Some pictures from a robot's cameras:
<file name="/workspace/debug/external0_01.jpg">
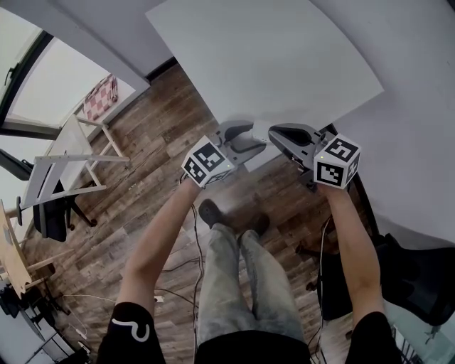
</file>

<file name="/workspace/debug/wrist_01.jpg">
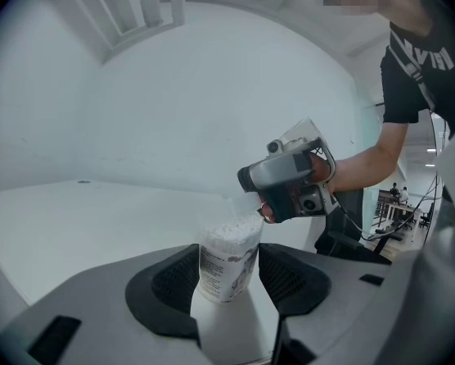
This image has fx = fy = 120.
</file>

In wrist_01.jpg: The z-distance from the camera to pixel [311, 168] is 0.146 meters.
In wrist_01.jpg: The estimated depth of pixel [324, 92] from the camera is 0.795 meters.
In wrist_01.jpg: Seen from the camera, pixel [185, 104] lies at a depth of 0.594 meters.
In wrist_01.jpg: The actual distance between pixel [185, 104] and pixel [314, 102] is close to 0.978 meters.
